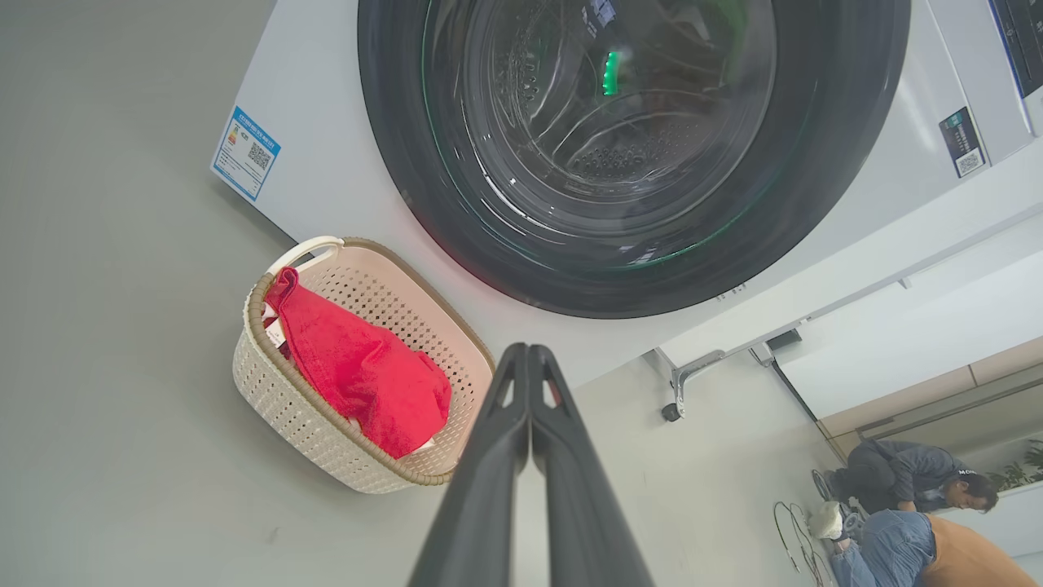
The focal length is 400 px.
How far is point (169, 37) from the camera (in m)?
0.556
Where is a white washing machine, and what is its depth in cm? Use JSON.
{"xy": [451, 116], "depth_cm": 43.7}
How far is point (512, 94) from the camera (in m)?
0.454
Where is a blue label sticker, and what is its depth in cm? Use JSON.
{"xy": [248, 152], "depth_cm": 49.9}
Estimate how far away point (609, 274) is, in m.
0.474
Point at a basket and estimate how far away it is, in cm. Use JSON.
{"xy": [356, 274], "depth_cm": 53.7}
